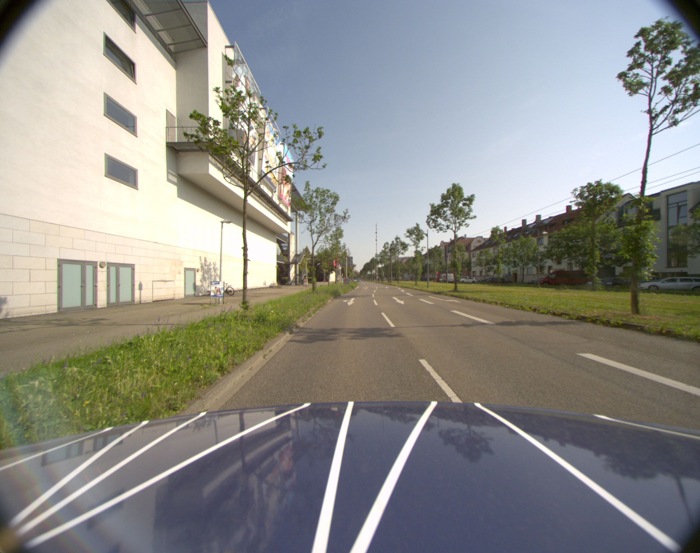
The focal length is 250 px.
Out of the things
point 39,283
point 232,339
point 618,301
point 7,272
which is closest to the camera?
point 232,339

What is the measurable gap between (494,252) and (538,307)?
6912 cm

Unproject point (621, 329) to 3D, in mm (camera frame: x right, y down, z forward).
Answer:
(7265, 1343, 6613)

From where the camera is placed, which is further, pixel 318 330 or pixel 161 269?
pixel 161 269

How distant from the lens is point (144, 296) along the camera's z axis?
14.0 meters

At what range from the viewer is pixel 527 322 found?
8.49m

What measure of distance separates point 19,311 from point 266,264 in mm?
25146

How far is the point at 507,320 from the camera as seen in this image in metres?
8.80

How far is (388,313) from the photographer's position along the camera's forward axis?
1111cm

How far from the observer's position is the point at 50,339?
6.32m

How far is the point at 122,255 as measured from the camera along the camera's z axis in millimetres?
12675

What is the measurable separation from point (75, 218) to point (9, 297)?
3.81m

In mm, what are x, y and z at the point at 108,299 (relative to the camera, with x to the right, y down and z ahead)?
(-11799, 1007, 11950)

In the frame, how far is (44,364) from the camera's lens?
4.60m

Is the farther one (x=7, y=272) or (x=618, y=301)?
(x=618, y=301)

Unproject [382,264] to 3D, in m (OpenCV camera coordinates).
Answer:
(9.34, -4.44, 74.58)

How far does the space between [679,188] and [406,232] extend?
33.7 m

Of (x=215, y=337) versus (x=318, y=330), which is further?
(x=318, y=330)

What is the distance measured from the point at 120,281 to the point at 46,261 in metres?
3.14

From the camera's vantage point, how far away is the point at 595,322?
7.41m

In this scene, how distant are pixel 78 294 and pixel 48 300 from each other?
41.5 inches

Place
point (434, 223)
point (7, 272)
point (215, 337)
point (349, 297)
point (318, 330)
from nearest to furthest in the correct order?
point (215, 337) → point (318, 330) → point (7, 272) → point (434, 223) → point (349, 297)

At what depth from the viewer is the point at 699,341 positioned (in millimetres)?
5202
